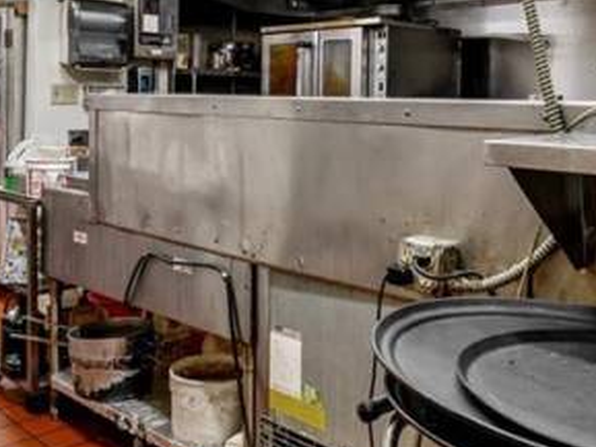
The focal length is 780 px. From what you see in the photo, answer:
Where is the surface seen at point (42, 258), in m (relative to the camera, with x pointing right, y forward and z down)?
(-1.05, 3.33, 0.12)

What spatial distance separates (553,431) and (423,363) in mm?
278

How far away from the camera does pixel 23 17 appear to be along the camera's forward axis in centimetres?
514

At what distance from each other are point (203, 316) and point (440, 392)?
1481mm

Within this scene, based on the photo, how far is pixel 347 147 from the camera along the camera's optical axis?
2.03 m

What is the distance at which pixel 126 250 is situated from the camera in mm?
2838

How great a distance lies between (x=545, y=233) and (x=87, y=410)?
227cm

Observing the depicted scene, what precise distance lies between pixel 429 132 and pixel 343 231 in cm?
38

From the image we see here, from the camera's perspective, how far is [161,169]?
2653 millimetres

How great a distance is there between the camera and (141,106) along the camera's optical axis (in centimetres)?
269

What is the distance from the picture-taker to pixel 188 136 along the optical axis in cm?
253

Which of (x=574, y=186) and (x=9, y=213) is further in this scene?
(x=9, y=213)

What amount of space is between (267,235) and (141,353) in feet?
3.21

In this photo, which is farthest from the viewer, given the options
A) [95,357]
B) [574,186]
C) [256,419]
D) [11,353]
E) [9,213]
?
[9,213]

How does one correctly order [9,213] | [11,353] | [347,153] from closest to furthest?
[347,153], [11,353], [9,213]

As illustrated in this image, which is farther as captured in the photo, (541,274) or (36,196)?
(36,196)

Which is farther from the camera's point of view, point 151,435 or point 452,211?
point 151,435

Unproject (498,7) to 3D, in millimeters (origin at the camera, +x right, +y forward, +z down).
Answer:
(1050, 3901, -1135)

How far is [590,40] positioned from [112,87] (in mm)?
3290

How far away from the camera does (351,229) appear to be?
205 cm

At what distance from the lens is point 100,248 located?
296 cm

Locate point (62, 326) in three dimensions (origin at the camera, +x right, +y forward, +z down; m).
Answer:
(-0.96, 3.35, 0.40)

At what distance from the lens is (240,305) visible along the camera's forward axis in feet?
7.87
